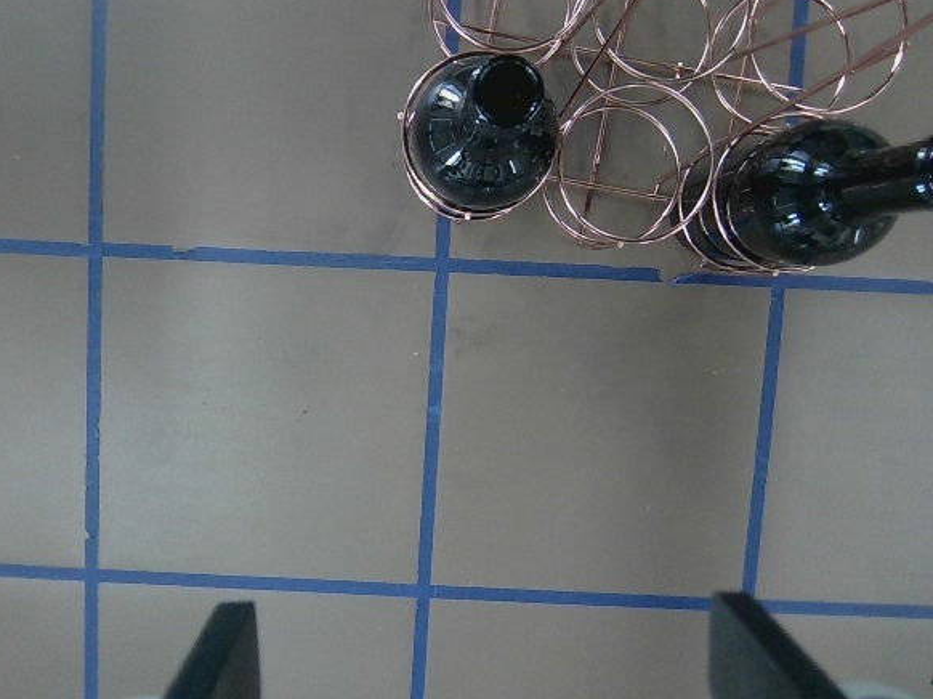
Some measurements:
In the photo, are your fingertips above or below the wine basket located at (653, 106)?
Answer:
The fingertips appear below the wine basket located at (653, 106) in the photo.
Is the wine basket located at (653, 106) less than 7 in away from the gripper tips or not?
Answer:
nope
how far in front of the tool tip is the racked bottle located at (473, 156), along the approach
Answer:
19 cm ahead.
